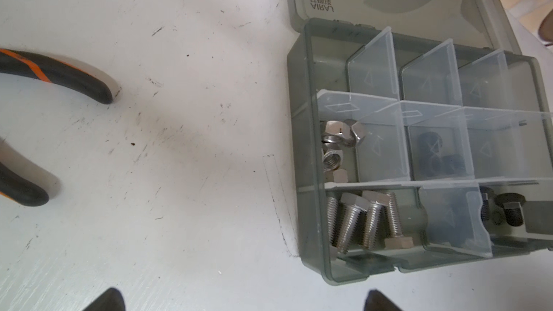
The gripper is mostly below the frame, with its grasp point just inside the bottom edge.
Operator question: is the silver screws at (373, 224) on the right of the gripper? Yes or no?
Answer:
Yes
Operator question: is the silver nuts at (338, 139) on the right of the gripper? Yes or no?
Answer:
Yes
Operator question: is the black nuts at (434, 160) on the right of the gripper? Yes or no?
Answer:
Yes
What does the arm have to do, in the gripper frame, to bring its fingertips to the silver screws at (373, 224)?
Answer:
0.117 m right, 0.057 m down, 0.113 m forward
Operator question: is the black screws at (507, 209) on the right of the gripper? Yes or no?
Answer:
Yes
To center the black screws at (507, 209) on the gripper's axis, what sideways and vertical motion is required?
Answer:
0.303 m right, 0.080 m down
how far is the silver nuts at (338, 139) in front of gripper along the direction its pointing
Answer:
About 0.139 m
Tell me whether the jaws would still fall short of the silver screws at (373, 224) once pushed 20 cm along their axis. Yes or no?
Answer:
No
